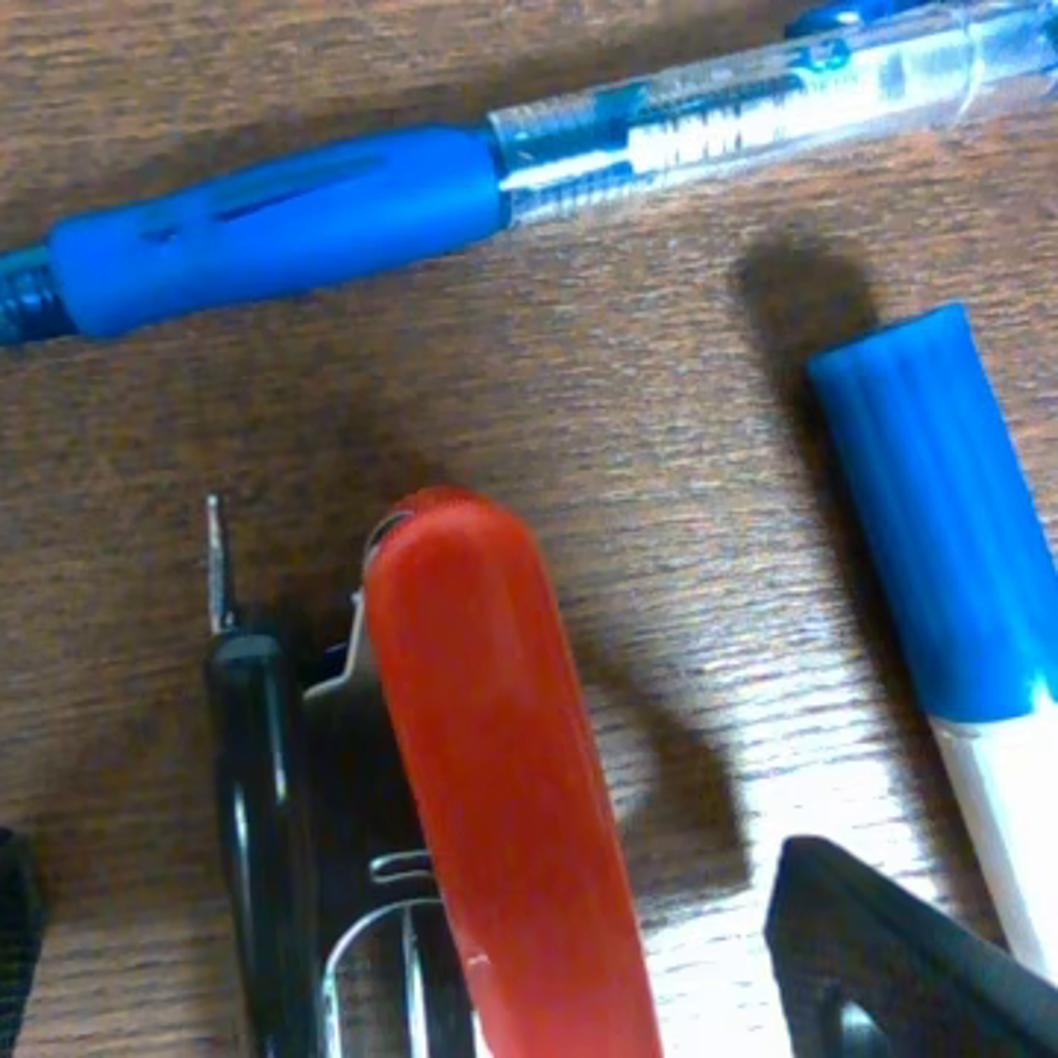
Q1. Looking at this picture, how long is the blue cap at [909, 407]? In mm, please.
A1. The estimate for the length of the blue cap at [909, 407] is 38 mm.

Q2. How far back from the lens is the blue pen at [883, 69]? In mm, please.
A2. The blue pen at [883, 69] appears at a camera distance of 88 mm.

